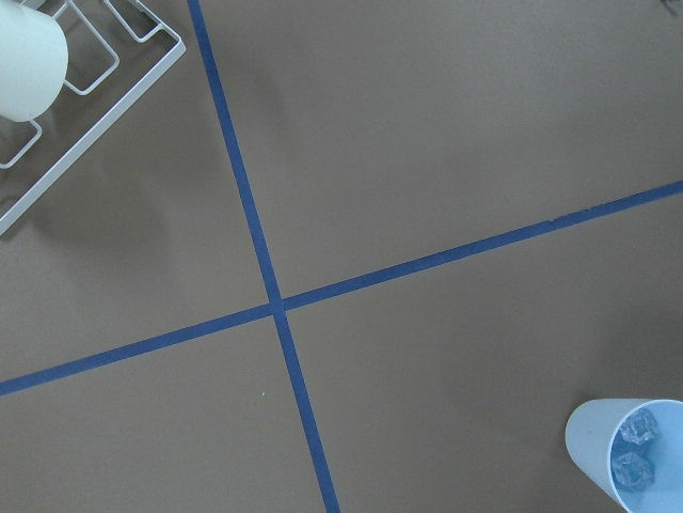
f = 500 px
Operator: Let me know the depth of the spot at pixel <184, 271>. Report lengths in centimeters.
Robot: Maybe 40.1 centimeters.
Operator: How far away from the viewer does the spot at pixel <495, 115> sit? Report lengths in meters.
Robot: I'd say 0.421 meters.
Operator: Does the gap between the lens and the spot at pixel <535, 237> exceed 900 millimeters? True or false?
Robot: False
